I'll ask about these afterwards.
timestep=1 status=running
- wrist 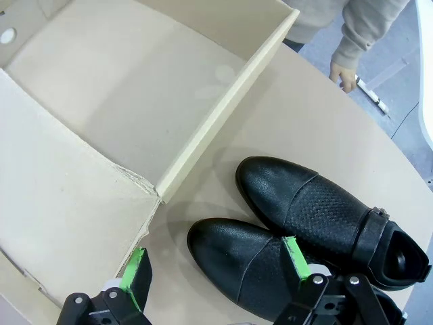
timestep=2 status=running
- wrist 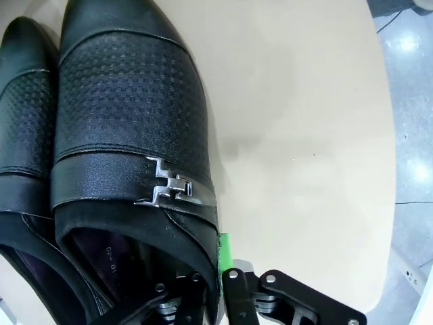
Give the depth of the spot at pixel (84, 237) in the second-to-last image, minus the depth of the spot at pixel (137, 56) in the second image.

4.6 inches

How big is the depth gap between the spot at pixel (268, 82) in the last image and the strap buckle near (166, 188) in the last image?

roughly 2.3 inches

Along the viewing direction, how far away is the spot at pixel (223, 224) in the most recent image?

roughly 7.7 inches

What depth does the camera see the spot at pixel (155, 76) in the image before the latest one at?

roughly 11.1 inches

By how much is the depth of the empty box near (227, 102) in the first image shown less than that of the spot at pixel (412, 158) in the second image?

34.2 inches

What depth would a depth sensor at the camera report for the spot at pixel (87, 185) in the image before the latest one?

roughly 9.7 inches

